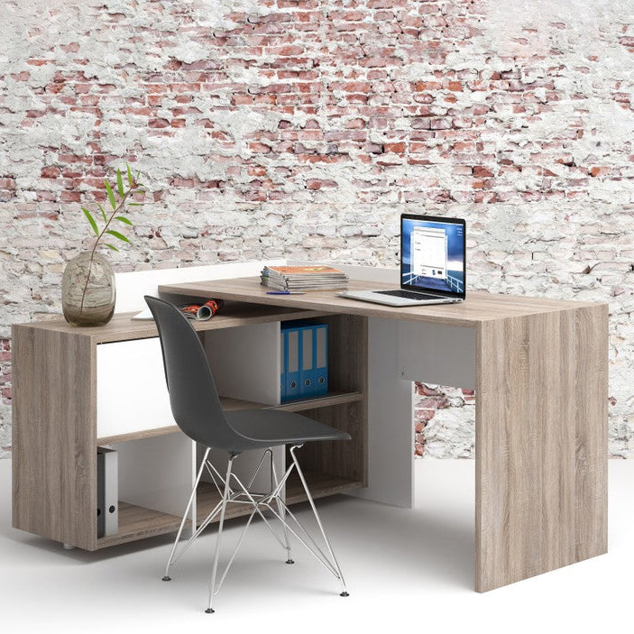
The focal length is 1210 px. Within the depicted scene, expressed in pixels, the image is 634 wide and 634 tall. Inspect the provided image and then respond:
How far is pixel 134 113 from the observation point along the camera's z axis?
5321 mm

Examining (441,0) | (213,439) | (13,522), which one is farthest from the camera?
(441,0)

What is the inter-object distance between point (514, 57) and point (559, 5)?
0.29m

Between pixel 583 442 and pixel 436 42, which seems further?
pixel 436 42

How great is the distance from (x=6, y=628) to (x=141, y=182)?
250 cm

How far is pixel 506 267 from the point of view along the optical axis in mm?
5373

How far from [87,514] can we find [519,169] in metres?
2.56

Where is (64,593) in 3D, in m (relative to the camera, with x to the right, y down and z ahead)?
(-0.76, 0.83, 3.63)

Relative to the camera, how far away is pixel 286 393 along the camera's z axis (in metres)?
4.52

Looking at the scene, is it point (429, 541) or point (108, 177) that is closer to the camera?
point (429, 541)

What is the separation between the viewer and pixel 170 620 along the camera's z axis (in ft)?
11.1

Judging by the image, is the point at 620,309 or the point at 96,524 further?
the point at 620,309

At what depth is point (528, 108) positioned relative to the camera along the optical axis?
17.4 ft

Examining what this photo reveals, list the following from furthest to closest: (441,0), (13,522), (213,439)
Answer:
(441,0)
(13,522)
(213,439)

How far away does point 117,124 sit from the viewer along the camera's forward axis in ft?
17.4

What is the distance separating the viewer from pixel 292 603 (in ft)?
11.6

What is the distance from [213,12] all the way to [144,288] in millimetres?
1513

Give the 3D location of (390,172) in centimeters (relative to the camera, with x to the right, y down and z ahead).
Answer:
(33, -64, 537)

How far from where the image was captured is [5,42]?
525 cm

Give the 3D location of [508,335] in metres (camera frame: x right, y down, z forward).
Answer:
(0.57, 0.06, 3.57)

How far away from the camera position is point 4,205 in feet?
17.4

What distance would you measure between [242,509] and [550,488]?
1142 mm

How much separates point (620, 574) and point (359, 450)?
1.30 metres
